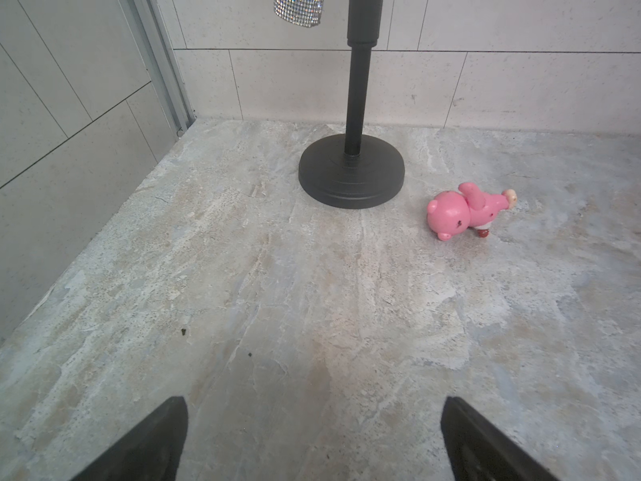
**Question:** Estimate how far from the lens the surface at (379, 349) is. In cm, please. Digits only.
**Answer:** 17.0

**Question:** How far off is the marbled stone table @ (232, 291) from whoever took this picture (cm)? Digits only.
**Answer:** 20.0

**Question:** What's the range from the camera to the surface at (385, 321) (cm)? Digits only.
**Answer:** 18.2

